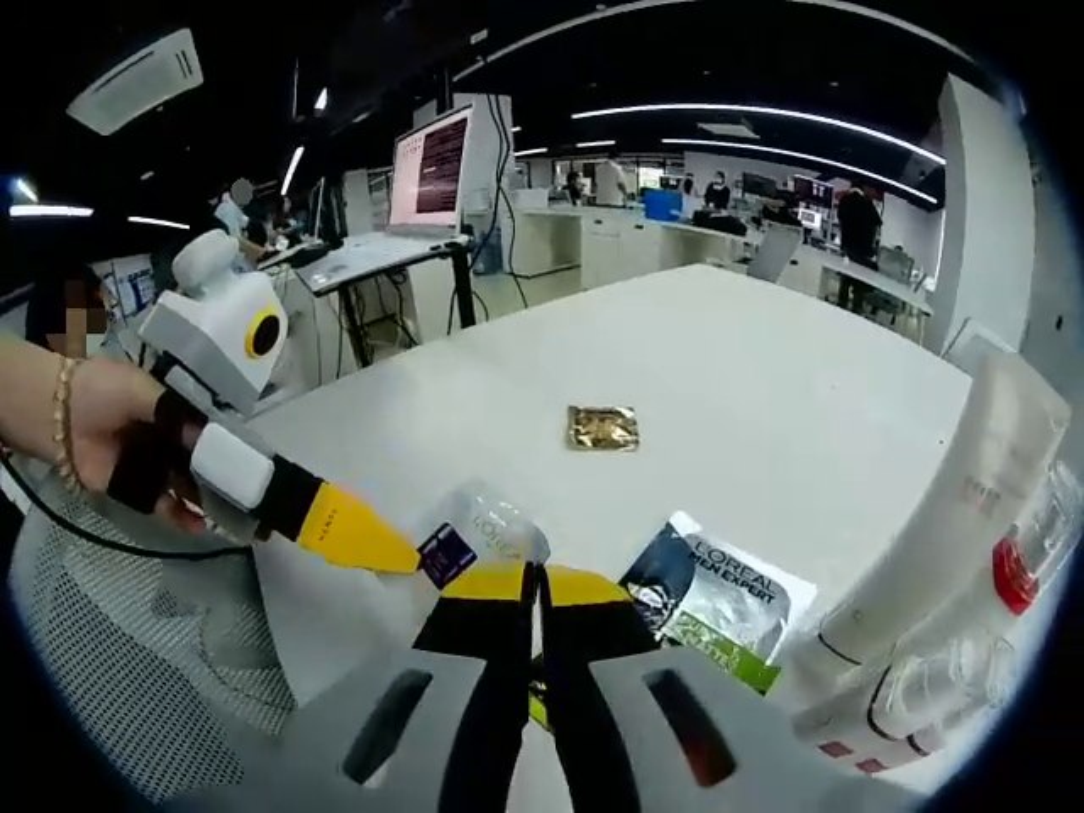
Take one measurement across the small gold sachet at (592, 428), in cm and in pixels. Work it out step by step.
True size ≈ 6.5 cm
Endpoints: (566, 427), (637, 430)
Size in the image = √((637 - 566)² + (430 - 427)²) = 71 px
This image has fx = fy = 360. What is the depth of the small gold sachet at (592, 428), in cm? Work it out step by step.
Distance from the camera = focal length × true size / size in the image = 360 × 6.5 / 71 = 33.0 cm
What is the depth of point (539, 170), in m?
4.792
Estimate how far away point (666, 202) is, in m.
2.288
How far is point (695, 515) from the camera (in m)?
0.229
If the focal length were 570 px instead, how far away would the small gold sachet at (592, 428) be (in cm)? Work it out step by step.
Distance from the camera = focal length × true size / size in the image = 570 × 6.5 / 71 = 52.2 cm
